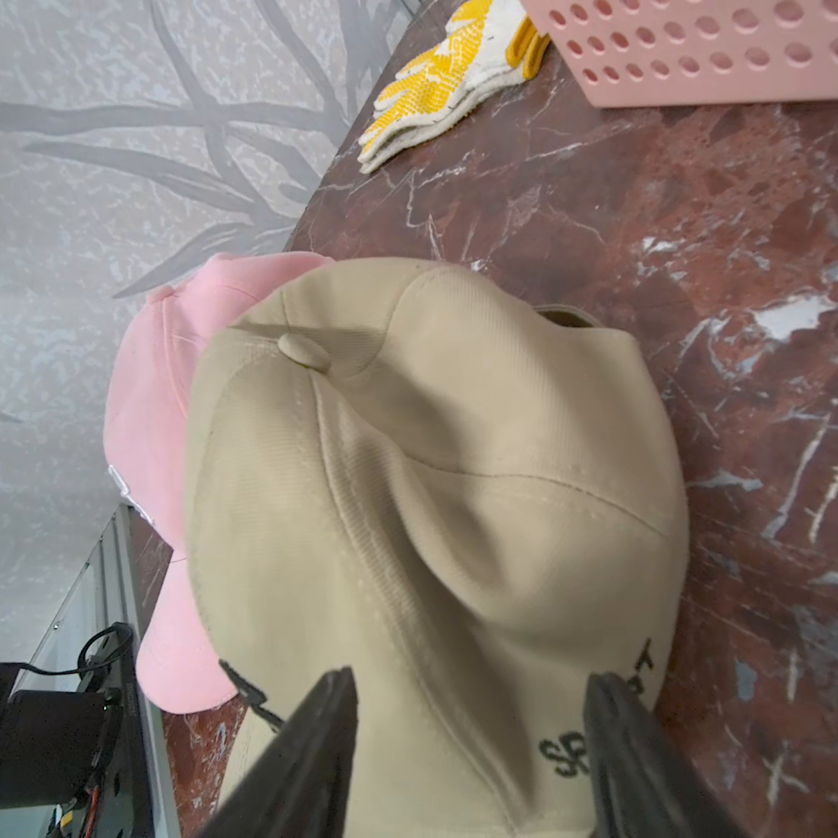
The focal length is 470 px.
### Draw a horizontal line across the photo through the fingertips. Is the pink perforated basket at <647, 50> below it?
no

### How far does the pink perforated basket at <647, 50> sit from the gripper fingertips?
241 mm

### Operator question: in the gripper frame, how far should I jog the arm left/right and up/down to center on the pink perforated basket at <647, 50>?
right: 76 mm / up: 131 mm

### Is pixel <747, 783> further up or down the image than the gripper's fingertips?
down

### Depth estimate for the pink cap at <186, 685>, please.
273 mm

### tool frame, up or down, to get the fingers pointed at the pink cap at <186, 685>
down

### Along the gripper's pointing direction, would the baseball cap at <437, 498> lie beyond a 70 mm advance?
no

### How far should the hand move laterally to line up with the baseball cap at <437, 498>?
left: 8 mm

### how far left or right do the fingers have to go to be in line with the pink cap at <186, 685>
left: 164 mm

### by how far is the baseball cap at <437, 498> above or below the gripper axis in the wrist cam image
up: 20 mm

